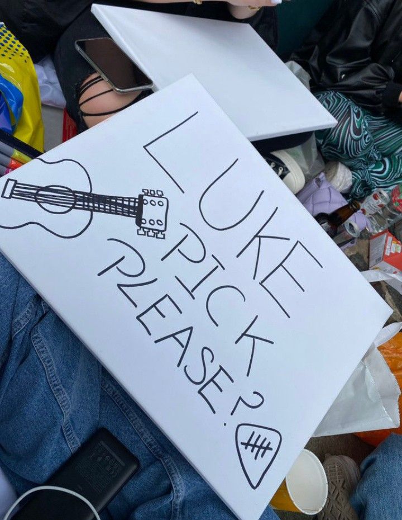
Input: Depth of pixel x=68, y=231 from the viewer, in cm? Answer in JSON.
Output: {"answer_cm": 50.4}
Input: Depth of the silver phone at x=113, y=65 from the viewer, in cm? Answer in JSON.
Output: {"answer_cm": 72.7}
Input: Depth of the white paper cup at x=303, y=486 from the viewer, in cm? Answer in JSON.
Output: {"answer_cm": 79.7}
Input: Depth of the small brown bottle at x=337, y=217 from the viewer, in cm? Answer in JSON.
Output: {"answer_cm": 110.5}
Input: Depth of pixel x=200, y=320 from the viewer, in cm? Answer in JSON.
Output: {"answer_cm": 52.8}
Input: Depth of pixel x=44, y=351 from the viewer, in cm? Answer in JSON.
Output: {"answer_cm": 52.1}
